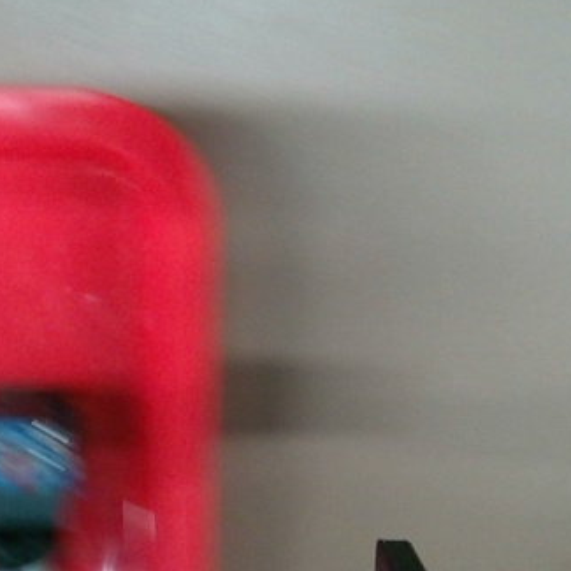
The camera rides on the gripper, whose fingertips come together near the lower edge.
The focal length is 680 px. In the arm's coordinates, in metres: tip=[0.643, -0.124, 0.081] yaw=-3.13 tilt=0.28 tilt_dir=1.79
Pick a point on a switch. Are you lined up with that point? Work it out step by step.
Switch: pixel (16, 484)
Spot straight below the gripper: (175, 417)
Offset right in the image ≈ -0.053 m
Offset up in the image ≈ -0.021 m
Image right, in the arm's axes = (cos(yaw), sin(yaw)) = (cos(-3.13), sin(-3.13)) = (-1.000, -0.012)
Image up, in the arm's axes = (-sin(yaw), cos(yaw)) = (0.012, -1.000)
Move = offset right * image right + offset up * image up = -0.053 * (-1.000, -0.012) + (-0.021) * (0.012, -1.000) = (0.053, 0.022) m
New position = tip + move = (0.643, -0.124) + (0.053, 0.022) = (0.696, -0.102) m
Distance to move = sqrt(0.053^2 + 0.022^2) = 0.057 m
Lined up (within 0.02 m)? 0.057 >= 0.02, so no
